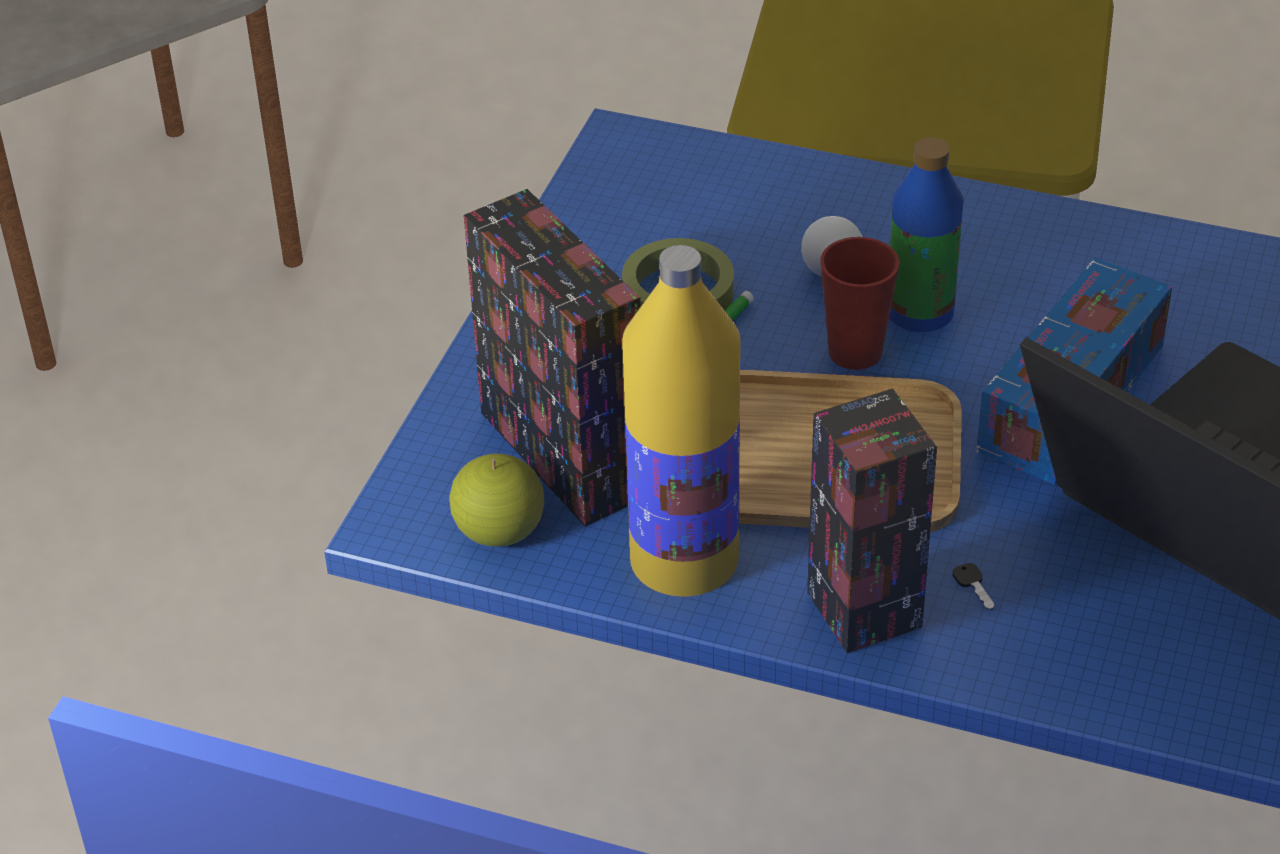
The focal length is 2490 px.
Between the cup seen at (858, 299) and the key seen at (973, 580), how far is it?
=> about 0.9 feet
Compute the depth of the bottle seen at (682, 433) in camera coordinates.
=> about 6.1 feet
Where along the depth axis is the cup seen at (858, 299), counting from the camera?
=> about 6.9 feet
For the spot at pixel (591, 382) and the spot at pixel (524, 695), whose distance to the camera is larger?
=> the spot at pixel (524, 695)
